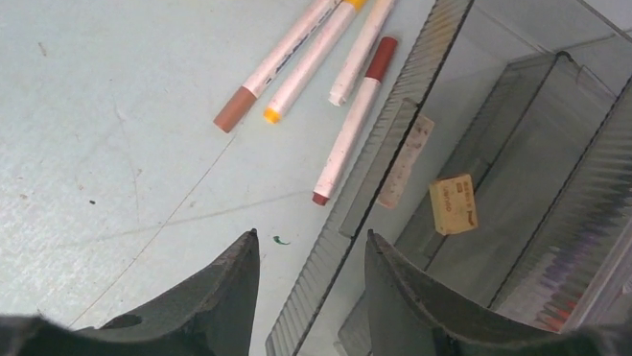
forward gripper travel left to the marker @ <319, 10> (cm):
18
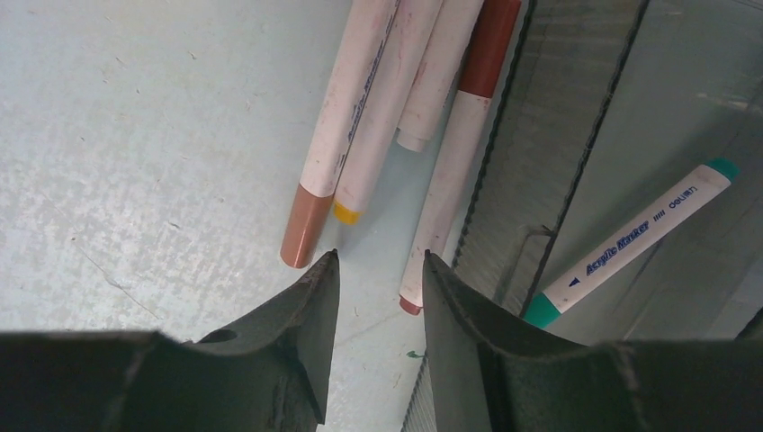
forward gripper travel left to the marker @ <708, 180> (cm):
3
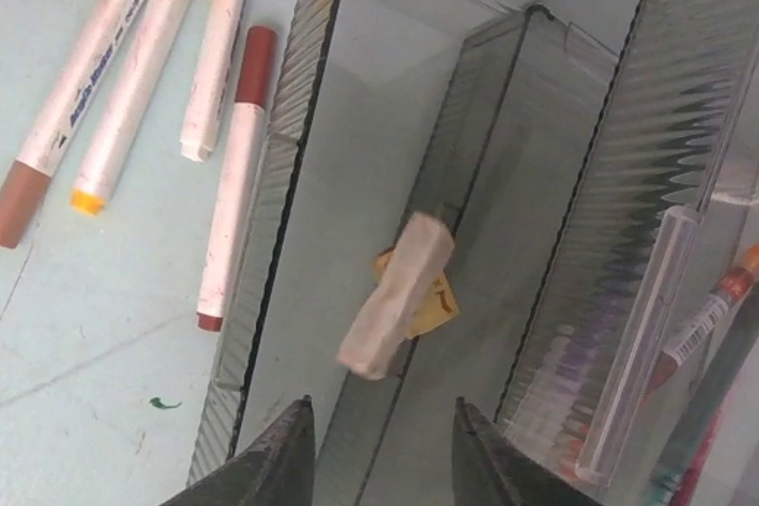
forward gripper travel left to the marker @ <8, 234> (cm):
9
